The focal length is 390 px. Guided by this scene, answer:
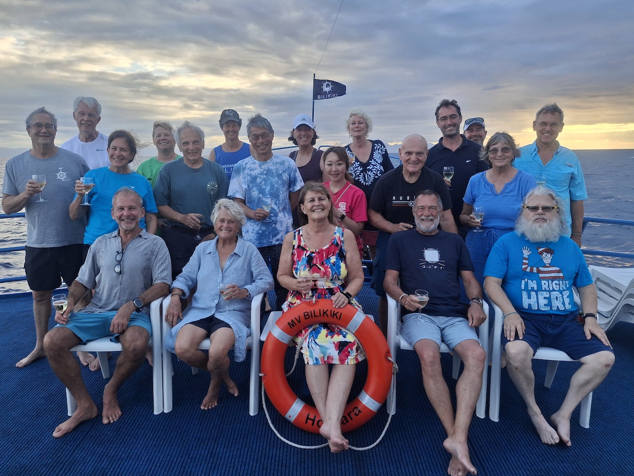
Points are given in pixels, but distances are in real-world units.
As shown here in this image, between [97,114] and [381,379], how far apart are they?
3.04m

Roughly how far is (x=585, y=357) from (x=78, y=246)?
330cm

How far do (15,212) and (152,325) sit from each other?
1449 millimetres

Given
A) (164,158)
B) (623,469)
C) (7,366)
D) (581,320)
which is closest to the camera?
(623,469)

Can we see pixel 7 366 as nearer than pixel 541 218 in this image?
No

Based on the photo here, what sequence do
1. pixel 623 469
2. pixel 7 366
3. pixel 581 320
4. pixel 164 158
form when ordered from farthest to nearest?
pixel 164 158 > pixel 7 366 > pixel 581 320 > pixel 623 469

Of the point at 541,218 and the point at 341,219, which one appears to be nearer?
the point at 541,218

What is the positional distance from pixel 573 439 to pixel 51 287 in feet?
11.2

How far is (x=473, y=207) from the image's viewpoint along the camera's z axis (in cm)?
273

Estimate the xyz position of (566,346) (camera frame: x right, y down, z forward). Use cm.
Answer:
(140, 60, 222)

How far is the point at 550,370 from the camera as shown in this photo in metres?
2.57

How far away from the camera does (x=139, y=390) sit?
8.50 ft

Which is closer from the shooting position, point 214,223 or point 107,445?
point 107,445

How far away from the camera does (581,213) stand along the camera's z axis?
121 inches

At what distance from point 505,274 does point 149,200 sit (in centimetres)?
244

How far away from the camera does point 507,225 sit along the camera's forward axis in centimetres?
266

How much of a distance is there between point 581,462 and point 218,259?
7.37 feet

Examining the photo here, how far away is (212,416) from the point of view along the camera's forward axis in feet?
7.61

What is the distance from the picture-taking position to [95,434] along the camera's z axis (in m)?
2.14

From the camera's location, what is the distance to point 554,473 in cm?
192

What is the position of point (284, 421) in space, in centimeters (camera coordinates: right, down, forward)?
(-19, 106, 229)

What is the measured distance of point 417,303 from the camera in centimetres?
225

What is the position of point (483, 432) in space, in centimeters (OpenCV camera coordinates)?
(92, 107, 220)
